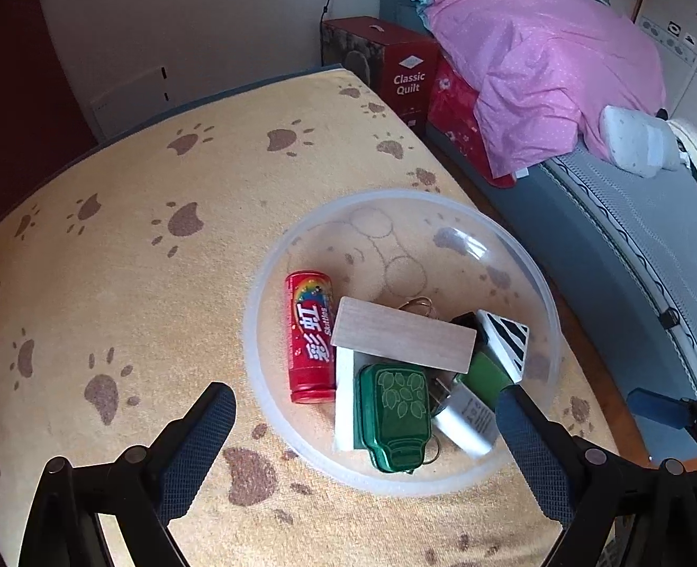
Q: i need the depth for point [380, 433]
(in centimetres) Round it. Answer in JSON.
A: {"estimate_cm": 16}
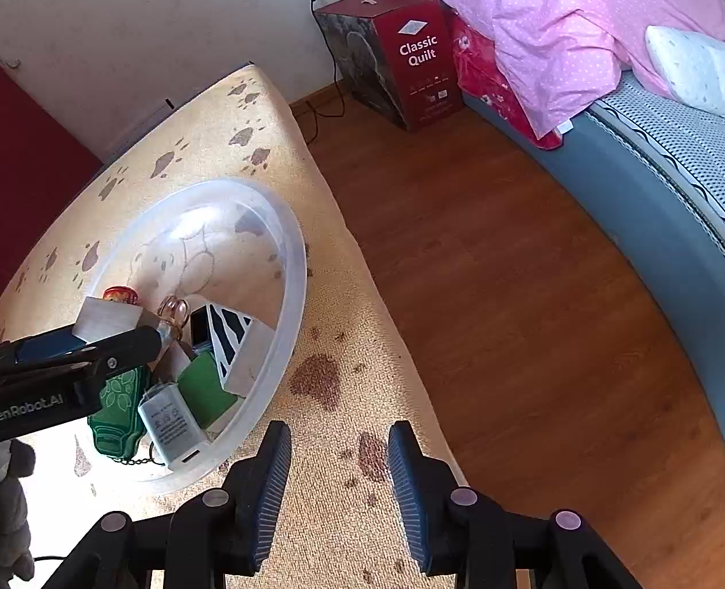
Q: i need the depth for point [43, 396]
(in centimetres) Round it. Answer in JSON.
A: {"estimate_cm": 9}
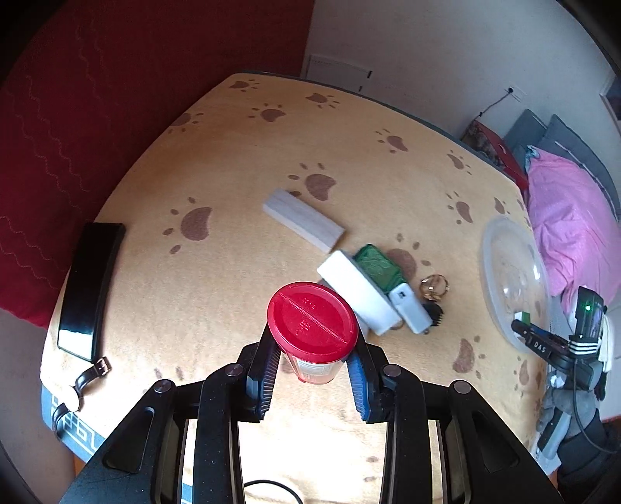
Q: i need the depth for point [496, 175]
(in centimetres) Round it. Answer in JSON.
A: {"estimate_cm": 43}
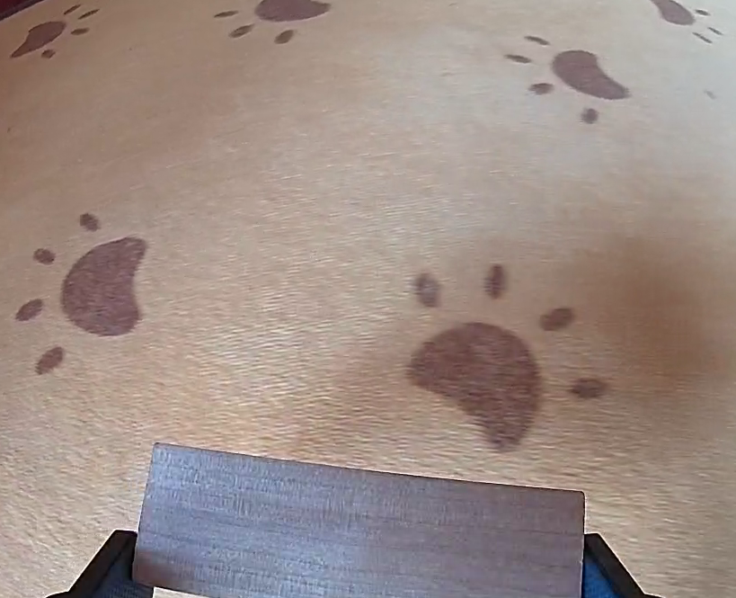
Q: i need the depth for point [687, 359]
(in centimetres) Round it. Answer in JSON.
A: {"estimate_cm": 18}
